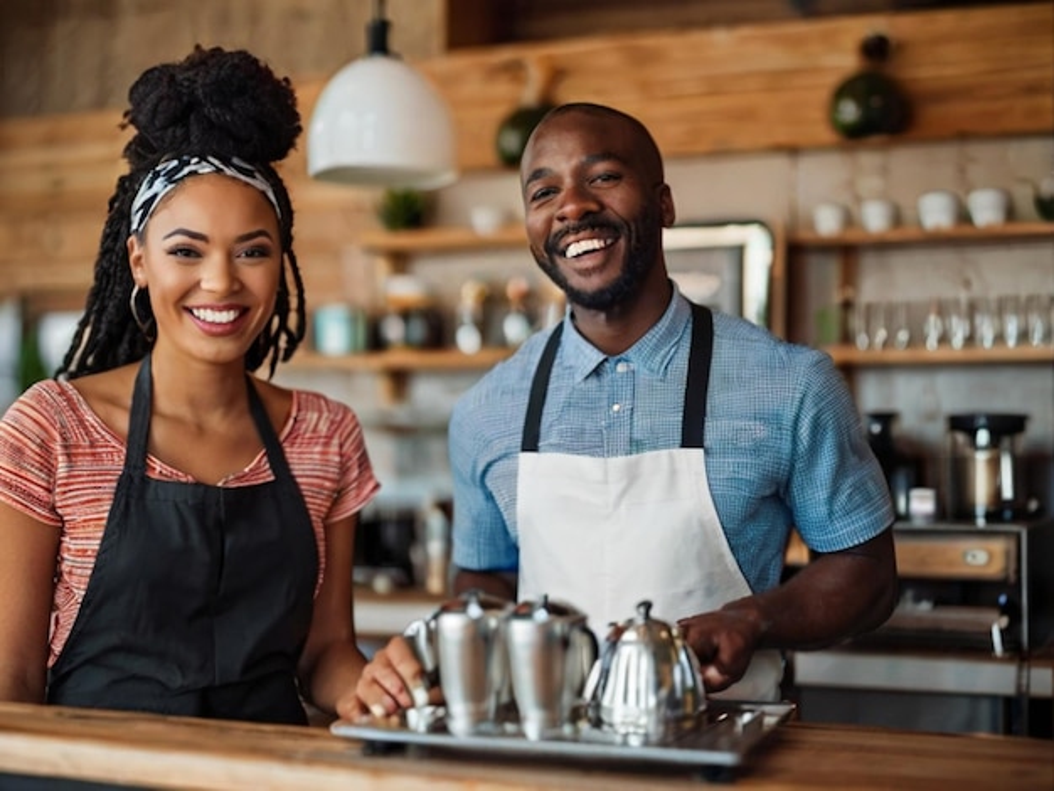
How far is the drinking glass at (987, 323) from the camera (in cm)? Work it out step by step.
Opposite edges: (984, 297), (986, 348)
Physical size ~ 16.1 cm
Size in pixels = sqrt((986 - 984)**2 + (348 - 297)**2) = 51 px
Focal length ~ 1480 px
Distance from the camera = focal length * physical size / size in pixels = 1480 * 16.1 / 51 = 467.2 cm
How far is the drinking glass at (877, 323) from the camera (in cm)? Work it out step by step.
Opposite edges: (877, 303), (879, 350)
Physical size ~ 15.2 cm
Size in pixels = sqrt((879 - 877)**2 + (350 - 303)**2) = 47 px
Distance from the camera = focal length * physical size / size in pixels = 1480 * 15.2 / 47 = 478.6 cm
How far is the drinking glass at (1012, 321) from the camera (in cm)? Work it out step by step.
Opposite edges: (1009, 295), (1013, 347)
Physical size ~ 16.2 cm
Size in pixels = sqrt((1013 - 1009)**2 + (347 - 295)**2) = 52 px
Distance from the camera = focal length * physical size / size in pixels = 1480 * 16.2 / 52 = 461.1 cm
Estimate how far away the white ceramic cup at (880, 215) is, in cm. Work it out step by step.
Opposite edges: (859, 215), (896, 215)
Physical size ~ 11.6 cm
Size in pixels = 896 - 859 = 37 px
Distance from the camera = focal length * physical size / size in pixels = 1480 * 11.6 / 37 = 464.0 cm
